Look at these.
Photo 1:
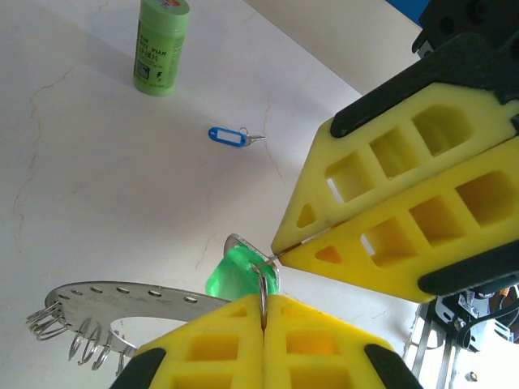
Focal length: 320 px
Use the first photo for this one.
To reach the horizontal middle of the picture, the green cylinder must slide right.
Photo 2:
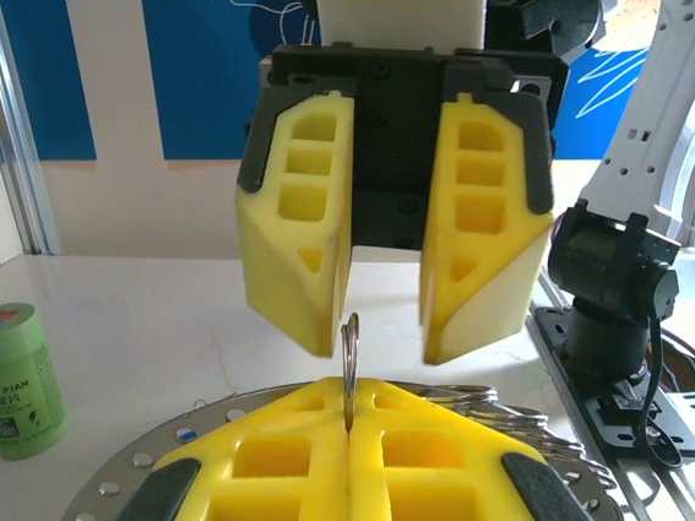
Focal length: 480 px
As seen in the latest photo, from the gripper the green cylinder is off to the left.
